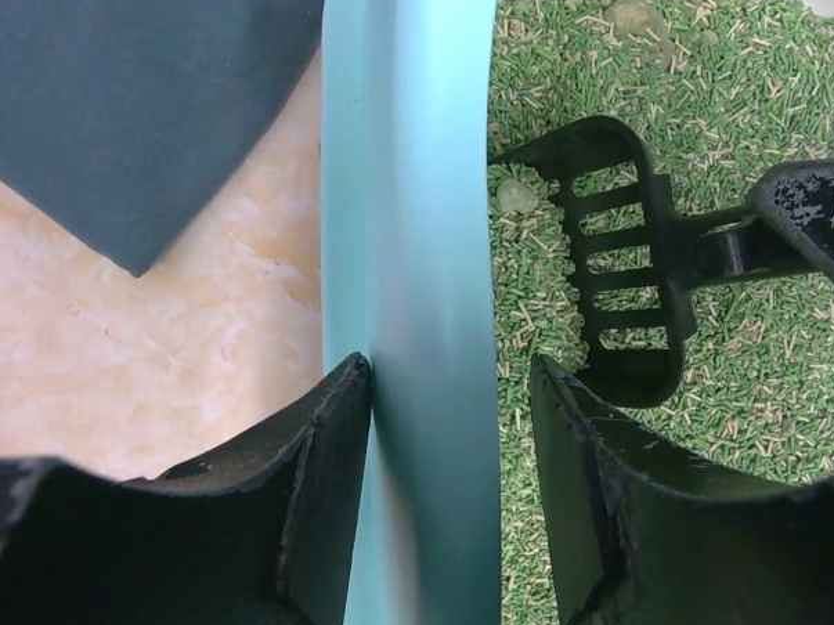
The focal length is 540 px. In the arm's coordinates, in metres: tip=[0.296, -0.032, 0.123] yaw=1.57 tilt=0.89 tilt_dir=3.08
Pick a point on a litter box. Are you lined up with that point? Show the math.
Litter box: at (407, 32)
Where the gripper would land, going straight down: (453, 369)
Gap right in the picture ≈ -0.012 m
Gap up in the picture ≈ 0.066 m
Picture right, in the arm's axes = (cos(yaw), sin(yaw)) = (cos(1.57), sin(1.57)) = (0.001, 1.000)
Picture up, in the arm's axes = (-sin(yaw), cos(yaw)) = (-1.000, 0.001)
Move = gap right × picture right + gap up × picture up = -0.012 × (0.001, 1.000) + 0.066 × (-1.000, 0.001) = (-0.066, -0.012) m
Target = tip + move = (0.296, -0.032) + (-0.066, -0.012) = (0.230, -0.044) m
Length of the move = √((-0.066)² + (-0.012)²) = 0.067 m
Lined up (within 0.02 m)? 0.067 ≥ 0.02, so no
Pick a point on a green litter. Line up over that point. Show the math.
Green litter: at (736, 83)
Where the gripper would land, going straight down: (453, 369)
Gap right in the picture ≈ 0.136 m
Gap up in the picture ≈ 0.120 m
Picture right, in the arm's axes = (cos(yaw), sin(yaw)) = (cos(1.57), sin(1.57)) = (0.001, 1.000)
Picture up, in the arm's axes = (-sin(yaw), cos(yaw)) = (-1.000, 0.001)
Move = gap right × picture right + gap up × picture up = 0.136 × (0.001, 1.000) + 0.120 × (-1.000, 0.001) = (-0.120, 0.136) m
Target = tip + move = (0.296, -0.032) + (-0.120, 0.136) = (0.176, 0.104) m
Length of the move = √((-0.120)² + 0.136²) = 0.181 m
Lined up already (within 0.02 m)? 0.181 ≥ 0.02, so no
